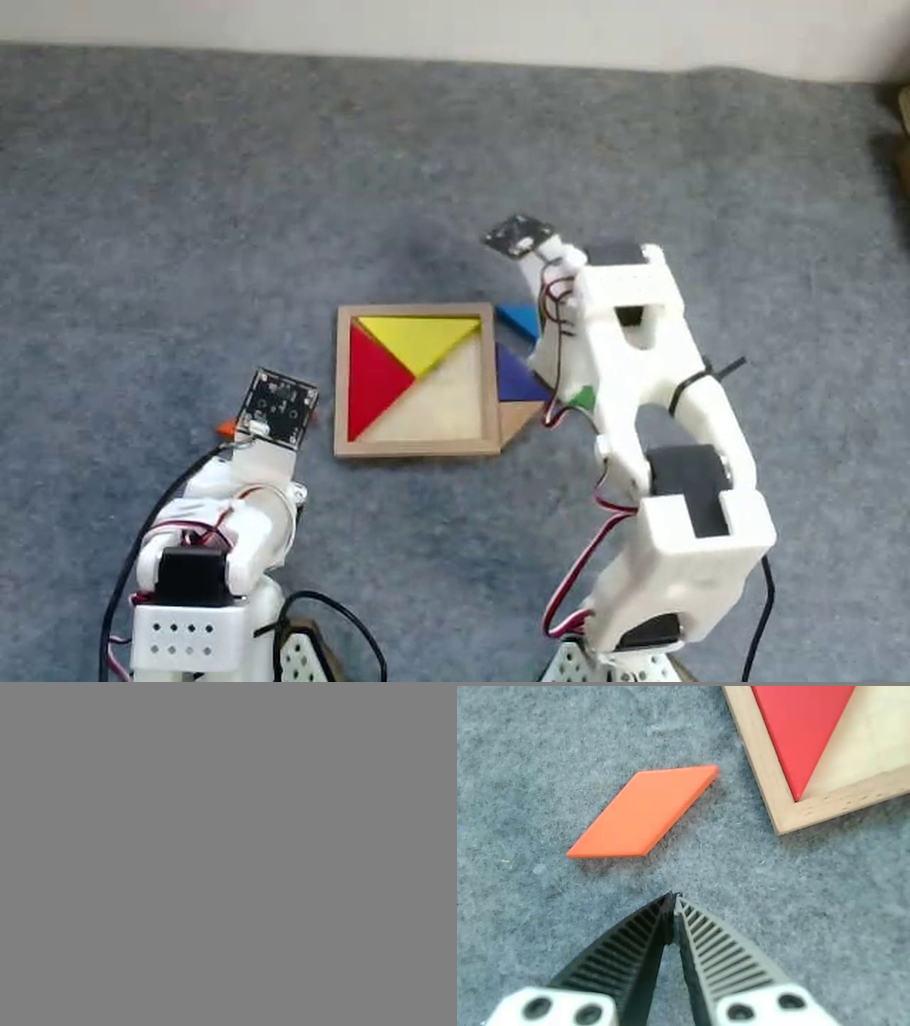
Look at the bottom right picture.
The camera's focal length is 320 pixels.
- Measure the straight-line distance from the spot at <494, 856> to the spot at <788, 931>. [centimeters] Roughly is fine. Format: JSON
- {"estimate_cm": 14}
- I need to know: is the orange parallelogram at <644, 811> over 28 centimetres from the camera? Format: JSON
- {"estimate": false}
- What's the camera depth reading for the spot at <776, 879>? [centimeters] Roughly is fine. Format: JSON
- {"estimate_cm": 13}
